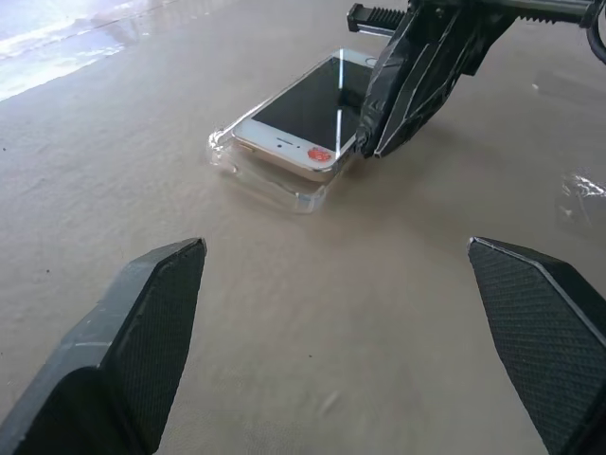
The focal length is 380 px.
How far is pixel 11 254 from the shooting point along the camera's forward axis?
0.428 ft

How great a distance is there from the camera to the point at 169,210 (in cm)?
15.3

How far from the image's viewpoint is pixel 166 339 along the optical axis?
0.075 meters

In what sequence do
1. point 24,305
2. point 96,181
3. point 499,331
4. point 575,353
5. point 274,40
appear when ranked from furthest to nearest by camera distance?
point 274,40 → point 96,181 → point 24,305 → point 499,331 → point 575,353

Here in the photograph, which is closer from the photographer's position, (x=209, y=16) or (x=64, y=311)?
(x=64, y=311)

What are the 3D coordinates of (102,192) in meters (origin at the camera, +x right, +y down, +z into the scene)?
(-0.083, -0.015, 0.154)

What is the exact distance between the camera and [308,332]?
0.403ft

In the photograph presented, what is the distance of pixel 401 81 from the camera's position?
159 millimetres

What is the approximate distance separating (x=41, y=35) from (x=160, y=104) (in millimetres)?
112

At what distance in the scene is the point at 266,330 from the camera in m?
0.122

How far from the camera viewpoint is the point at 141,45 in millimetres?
245

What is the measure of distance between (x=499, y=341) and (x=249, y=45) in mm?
254

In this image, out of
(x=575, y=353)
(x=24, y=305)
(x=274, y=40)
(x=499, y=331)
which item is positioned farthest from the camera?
(x=274, y=40)

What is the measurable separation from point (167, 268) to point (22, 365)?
0.227 feet

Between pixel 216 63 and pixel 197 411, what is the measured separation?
211mm

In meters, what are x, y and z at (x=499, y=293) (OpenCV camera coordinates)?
(0.046, 0.015, 0.087)

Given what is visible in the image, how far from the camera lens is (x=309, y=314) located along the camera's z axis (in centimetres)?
12.8

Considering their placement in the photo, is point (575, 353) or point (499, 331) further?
point (499, 331)

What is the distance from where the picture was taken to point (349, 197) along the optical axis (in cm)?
17.2

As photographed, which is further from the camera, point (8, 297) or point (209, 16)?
point (209, 16)

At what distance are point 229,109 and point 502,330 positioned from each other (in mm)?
174

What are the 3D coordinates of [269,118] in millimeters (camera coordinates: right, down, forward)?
(-17, -54, 183)

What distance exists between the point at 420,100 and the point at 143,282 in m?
0.132
